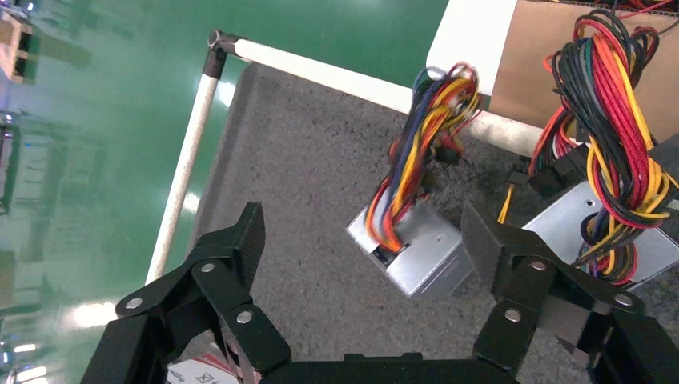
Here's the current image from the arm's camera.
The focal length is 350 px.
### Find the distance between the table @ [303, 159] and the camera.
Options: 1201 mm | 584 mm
584 mm

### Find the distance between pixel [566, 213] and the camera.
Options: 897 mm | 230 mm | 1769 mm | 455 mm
230 mm

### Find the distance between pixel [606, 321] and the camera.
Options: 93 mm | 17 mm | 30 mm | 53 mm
93 mm

